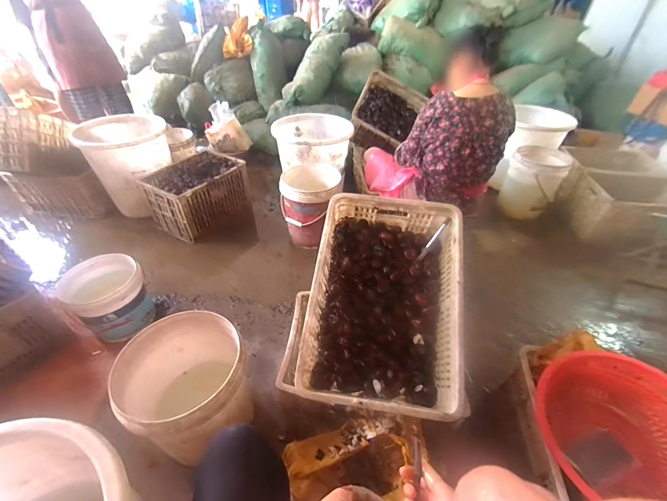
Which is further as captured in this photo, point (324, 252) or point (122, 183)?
point (122, 183)

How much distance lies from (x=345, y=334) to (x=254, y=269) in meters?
0.921

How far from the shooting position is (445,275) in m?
0.800

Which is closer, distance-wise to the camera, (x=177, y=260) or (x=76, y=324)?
(x=76, y=324)

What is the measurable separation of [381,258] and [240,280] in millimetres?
892

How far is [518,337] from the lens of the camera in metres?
1.167

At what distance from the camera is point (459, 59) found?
4.378 feet

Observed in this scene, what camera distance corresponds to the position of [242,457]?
52.5 centimetres

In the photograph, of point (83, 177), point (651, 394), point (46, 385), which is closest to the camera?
point (651, 394)

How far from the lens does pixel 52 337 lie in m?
1.138

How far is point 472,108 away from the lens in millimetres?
1186

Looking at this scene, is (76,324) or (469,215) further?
(469,215)

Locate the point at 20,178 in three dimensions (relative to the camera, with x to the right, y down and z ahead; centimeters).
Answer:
(-183.9, -42.4, 177.4)

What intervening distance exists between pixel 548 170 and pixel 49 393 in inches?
97.40

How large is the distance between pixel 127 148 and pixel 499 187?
224.2 cm

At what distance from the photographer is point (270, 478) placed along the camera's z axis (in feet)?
1.803

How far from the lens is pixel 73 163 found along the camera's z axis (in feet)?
5.647

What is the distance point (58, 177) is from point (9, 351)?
3.693 ft

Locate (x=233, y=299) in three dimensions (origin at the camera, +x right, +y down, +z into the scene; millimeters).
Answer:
(-460, 223, 1392)

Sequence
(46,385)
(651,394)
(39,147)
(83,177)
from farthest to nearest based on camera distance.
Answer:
1. (83,177)
2. (39,147)
3. (46,385)
4. (651,394)

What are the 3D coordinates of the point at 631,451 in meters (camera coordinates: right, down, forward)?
(0.695, 0.467, 0.703)

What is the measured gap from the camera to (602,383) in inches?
30.72

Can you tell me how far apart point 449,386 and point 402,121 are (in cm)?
179.5
